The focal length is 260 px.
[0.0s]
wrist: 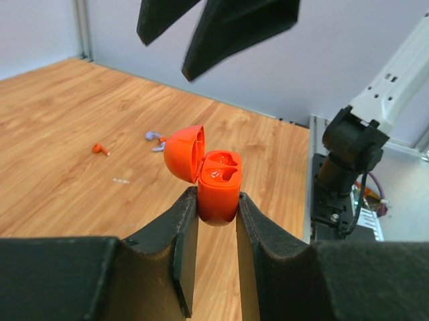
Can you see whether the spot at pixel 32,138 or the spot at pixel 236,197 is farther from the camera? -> spot at pixel 32,138
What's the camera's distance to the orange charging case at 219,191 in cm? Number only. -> 11
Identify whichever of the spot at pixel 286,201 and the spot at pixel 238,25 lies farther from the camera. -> spot at pixel 286,201
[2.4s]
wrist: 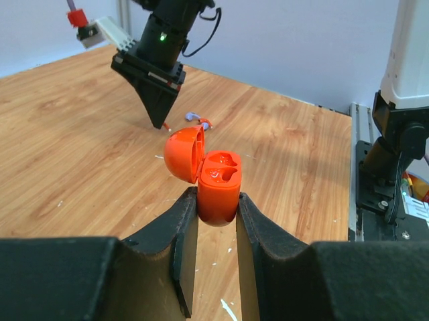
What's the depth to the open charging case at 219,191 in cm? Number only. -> 11
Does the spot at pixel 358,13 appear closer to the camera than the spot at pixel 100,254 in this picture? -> No.
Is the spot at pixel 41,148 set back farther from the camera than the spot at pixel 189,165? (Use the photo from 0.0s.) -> Yes.
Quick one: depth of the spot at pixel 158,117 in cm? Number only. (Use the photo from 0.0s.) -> 58
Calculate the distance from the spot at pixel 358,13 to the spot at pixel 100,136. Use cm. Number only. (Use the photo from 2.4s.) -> 62
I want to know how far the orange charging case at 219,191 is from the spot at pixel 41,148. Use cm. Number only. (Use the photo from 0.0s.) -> 45
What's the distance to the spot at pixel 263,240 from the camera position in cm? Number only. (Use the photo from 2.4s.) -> 8
